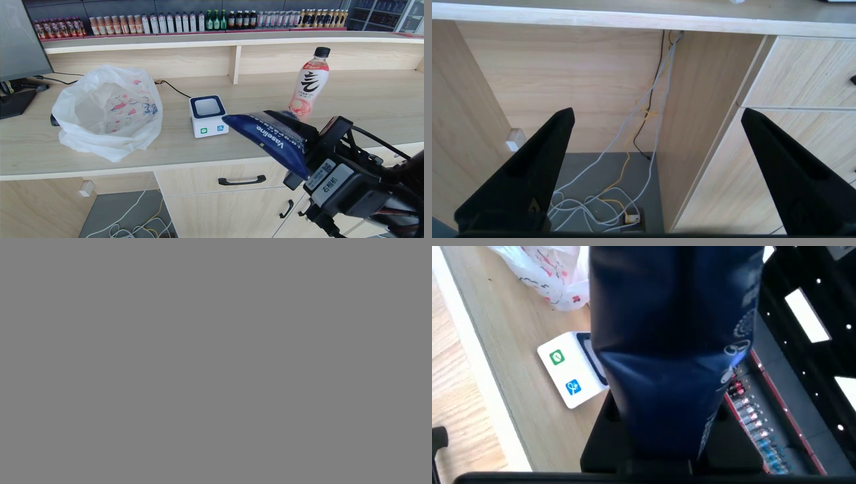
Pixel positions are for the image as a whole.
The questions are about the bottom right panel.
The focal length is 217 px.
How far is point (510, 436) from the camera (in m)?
0.208
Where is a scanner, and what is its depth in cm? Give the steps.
Position in the image: (575, 375)
Edges: (559, 335), (592, 396)
Span in the image = sqrt((592 - 559)**2 + (396 - 335)**2) = 69 px
Real span ~ 9.3 cm
Distance from the camera = focal length * real span / span in the image = 217 * 9.3 / 69 = 29.2 cm
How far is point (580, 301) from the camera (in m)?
0.478
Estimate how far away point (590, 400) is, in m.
0.362
